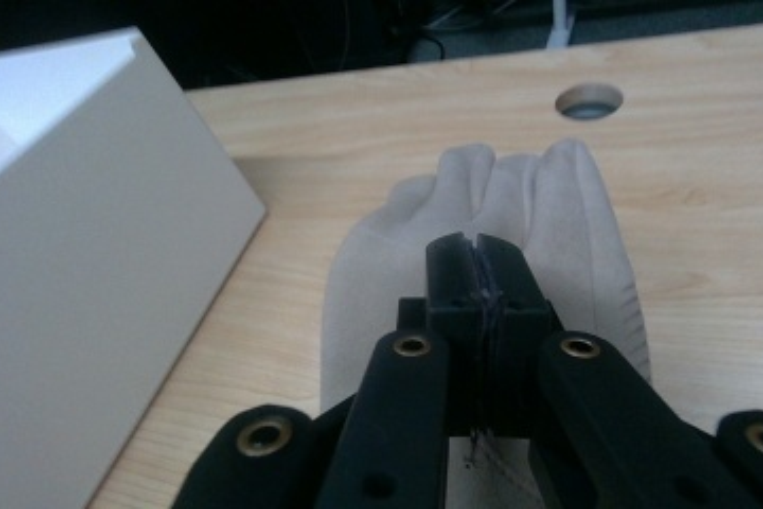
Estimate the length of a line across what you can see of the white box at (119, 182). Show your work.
True size ~ 23.6 cm
Edges: (119, 32), (119, 448)
Size in pixels = 448 - 32 = 416 px
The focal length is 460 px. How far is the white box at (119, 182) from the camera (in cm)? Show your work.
Depth = focal length * true size / size in pixels = 460 * 23.6 / 416 = 26.1 cm
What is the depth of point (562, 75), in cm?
38.7
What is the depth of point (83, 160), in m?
0.232
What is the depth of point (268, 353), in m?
0.279
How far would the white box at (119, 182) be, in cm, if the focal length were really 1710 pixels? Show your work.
Depth = focal length * true size / size in pixels = 1710 * 23.6 / 416 = 97.0 cm
